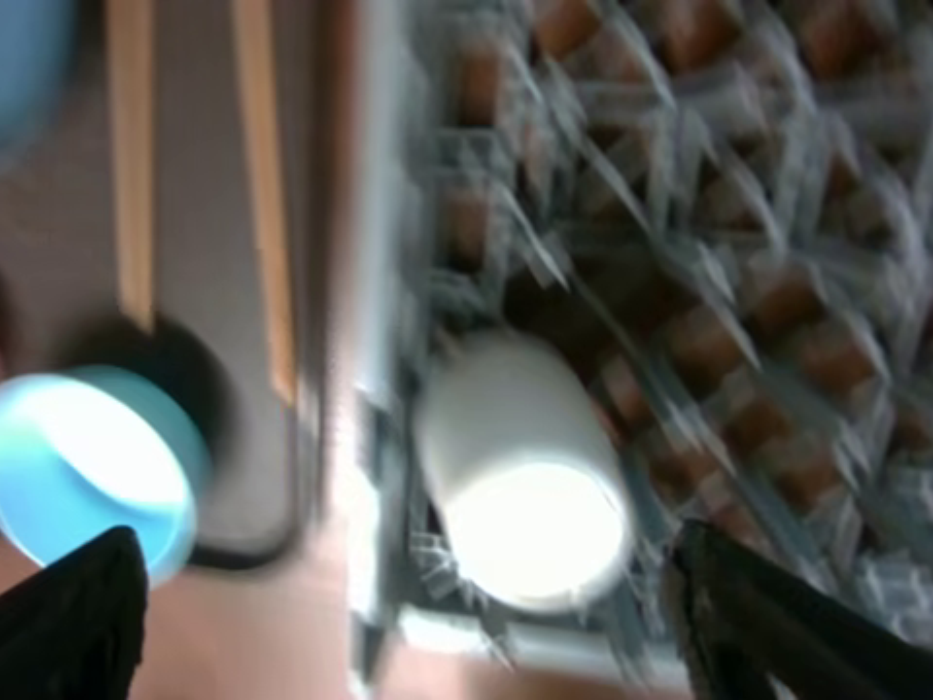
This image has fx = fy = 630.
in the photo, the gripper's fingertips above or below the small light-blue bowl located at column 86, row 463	below
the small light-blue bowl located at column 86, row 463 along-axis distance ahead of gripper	233 mm
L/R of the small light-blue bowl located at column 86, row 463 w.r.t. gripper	left
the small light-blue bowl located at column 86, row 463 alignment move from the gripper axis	left by 182 mm, down by 144 mm
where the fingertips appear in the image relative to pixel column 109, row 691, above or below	above
